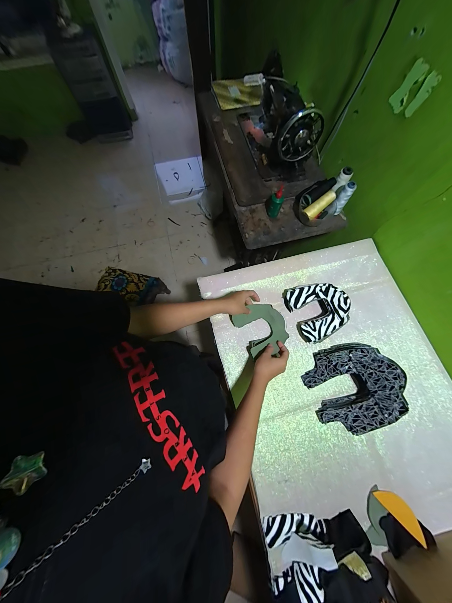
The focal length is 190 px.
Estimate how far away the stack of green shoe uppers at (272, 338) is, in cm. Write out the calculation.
Opposite edges: (250, 305), (276, 354)
Actual span ~ 16.1 cm
Apparent span = sqrt((276 - 250)**2 + (354 - 305)**2) = 55 px
Distance = focal length * actual span / apparent span = 190 * 16.1 / 55 = 55.6 cm
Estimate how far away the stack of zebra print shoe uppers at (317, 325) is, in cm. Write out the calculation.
Opposite edges: (284, 304), (351, 304)
Actual span ~ 19.6 cm
Apparent span = 351 - 284 = 67 px
Distance = focal length * actual span / apparent span = 190 * 19.6 / 67 = 55.6 cm
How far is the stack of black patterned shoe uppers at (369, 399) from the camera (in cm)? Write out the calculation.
Opposite edges: (301, 378), (407, 378)
Actual span ~ 26.8 cm
Apparent span = 407 - 301 = 106 px
Distance = focal length * actual span / apparent span = 190 * 26.8 / 106 = 48.0 cm
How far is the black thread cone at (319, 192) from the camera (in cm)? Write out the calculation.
Opposite edges: (299, 204), (335, 177)
Actual span ~ 15.2 cm
Apparent span = sqrt((335 - 299)**2 + (204 - 177)**2) = 45 px
Distance = focal length * actual span / apparent span = 190 * 15.2 / 45 = 64.2 cm
